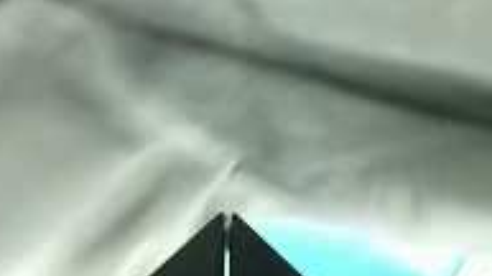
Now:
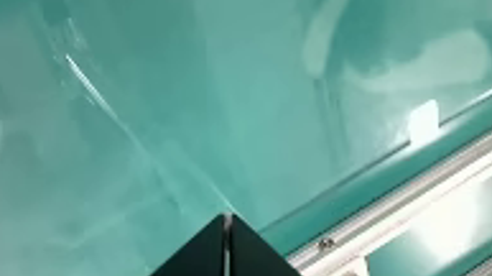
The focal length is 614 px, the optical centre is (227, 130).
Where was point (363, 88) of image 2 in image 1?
out of view
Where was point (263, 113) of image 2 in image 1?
out of view
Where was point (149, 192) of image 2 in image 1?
out of view
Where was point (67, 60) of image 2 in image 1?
out of view
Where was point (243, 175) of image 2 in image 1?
out of view
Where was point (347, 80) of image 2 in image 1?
out of view
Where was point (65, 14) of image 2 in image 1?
out of view
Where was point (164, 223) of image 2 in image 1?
out of view
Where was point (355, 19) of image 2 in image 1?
out of view
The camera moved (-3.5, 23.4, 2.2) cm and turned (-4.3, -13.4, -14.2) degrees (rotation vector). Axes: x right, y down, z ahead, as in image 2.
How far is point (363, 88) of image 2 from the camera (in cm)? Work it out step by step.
Same point in image 1: out of view, so can't triangulate
Estimated depth ≈ 37.2 cm
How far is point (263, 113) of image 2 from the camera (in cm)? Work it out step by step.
Same point in image 1: out of view, so can't triangulate
Estimated depth ≈ 34.5 cm
